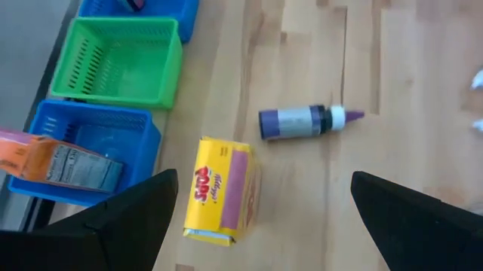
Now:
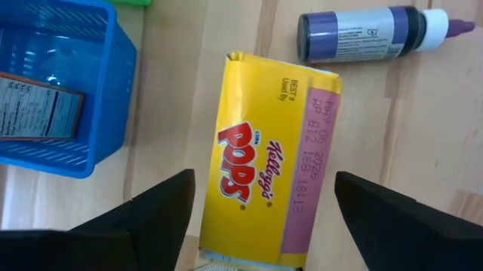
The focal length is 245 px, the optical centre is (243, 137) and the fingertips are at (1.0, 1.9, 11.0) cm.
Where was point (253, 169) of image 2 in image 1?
[208, 186]
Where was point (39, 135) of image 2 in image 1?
[97, 188]
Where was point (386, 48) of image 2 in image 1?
[310, 129]
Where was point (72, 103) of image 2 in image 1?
[117, 169]
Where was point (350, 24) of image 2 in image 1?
[286, 116]
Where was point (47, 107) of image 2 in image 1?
[104, 170]
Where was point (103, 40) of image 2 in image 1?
[142, 131]
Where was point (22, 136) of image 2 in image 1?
[88, 187]
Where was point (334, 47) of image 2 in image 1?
[278, 129]
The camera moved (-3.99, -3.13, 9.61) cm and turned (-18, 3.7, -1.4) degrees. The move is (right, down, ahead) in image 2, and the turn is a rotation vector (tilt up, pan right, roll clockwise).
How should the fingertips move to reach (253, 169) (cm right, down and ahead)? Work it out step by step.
In image 1: (208, 186)
Lens distortion: small
Corrected for the turn = (208, 186) rotated by (18, -3.7, 1.4) degrees = (192, 107)
Disparity in y = 107 - 169 = -62 px
Pixels from centre = 107 - 137 = -30 px
Depth = (focal length · move down - pixels from centre · move ahead) / disparity = (245 · (-3.13) - (-30) · 9.61) / (-62) = (-766.85 - (-288.3)) / (-62) = -478.55 / (-62) = 7.7 cm
Right of the camera = (x - centre x) · depth / focal length = (253 - 243) · 7.7 / 245 = 0.3 cm
Down from the camera = (y - centre y) · depth / focal length = (169 - 137) · 7.7 / 245 = 1.0 cm
Offset = (right, down, depth) - fingertips = (0.3, 1.0, 7.7) - (1.0, 1.9, 11.0) = (-0.7, -0.9, -3.3) cm
Between the fingers? no
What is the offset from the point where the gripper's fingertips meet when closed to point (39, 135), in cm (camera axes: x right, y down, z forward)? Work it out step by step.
In image 1: (97, 188)
Lens distortion: small
Corrected for the turn = (97, 188) rotated by (18, -3.7, 1.4) degrees = (76, 107)
Disparity in x = 76 - 39 = 37 px
Pixels from centre = 76 - 243 = -167 px
Depth = (focal length · move right - pixels from centre · move ahead) / disparity = (245 · (-3.99) - (-167) · 9.61) / 37 = (-977.55 - (-1604.87)) / 37 = 627.32 / 37 = 17.0 cm
Right of the camera ≈ -14.4 cm
Down from the camera ≈ -0.1 cm
Offset = (right, down, depth) - fingertips = (-14.4, -0.1, 17.0) - (1.0, 1.9, 11.0) = (-15.4, -2.0, 6.0) cm
Between the fingers? no
